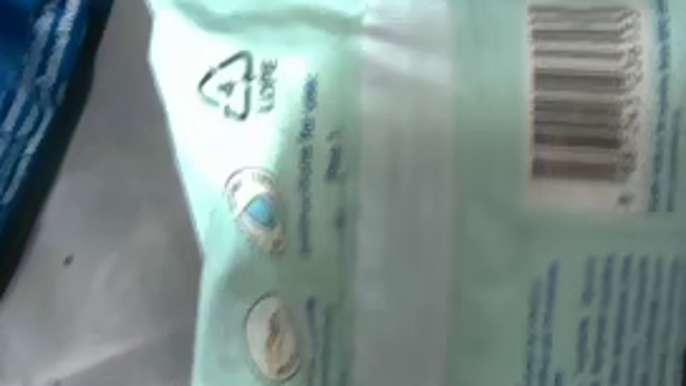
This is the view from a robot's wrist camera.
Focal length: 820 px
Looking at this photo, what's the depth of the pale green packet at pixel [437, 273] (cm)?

roughly 10.4 cm

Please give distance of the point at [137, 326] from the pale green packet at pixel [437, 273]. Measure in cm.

roughly 6.4 cm

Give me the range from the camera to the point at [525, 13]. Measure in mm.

roughly 108 mm

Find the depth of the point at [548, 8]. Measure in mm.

roughly 109 mm

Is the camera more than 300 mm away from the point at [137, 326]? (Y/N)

N

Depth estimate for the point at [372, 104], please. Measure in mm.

roughly 107 mm

